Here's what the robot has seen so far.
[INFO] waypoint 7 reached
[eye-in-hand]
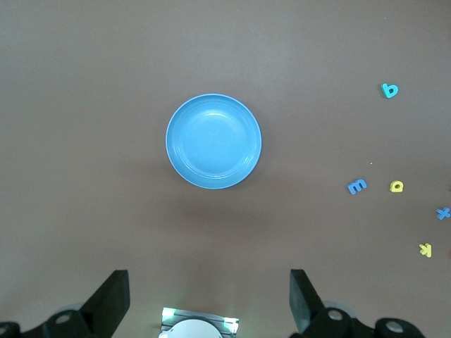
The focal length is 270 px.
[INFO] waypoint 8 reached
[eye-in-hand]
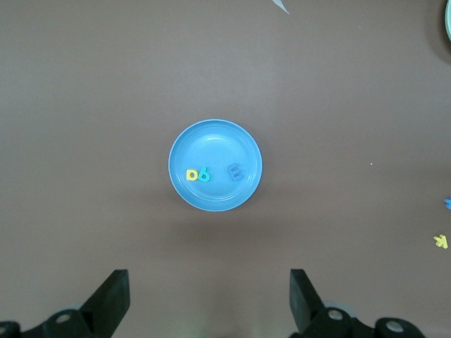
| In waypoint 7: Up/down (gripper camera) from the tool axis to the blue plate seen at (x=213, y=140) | up |
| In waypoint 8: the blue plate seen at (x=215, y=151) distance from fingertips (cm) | 43.9 |
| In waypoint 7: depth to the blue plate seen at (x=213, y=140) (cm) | 57.9 |
